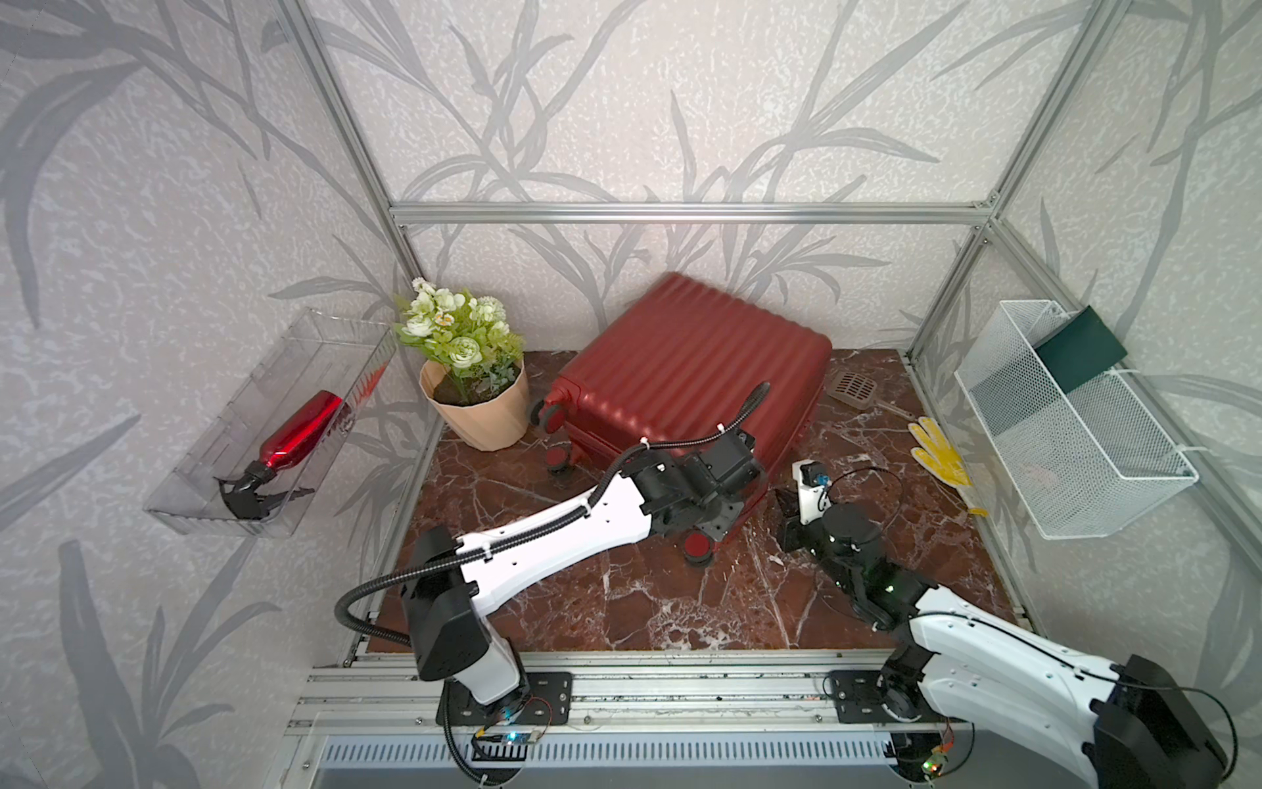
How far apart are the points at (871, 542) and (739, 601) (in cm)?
33.6
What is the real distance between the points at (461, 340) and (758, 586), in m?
0.682
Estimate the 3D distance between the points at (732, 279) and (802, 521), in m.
0.602
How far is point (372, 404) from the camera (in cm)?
95.0
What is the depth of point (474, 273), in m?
1.087
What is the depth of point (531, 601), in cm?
85.1
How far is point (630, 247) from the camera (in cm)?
104.6
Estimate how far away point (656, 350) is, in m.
0.900
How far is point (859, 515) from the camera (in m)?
0.630
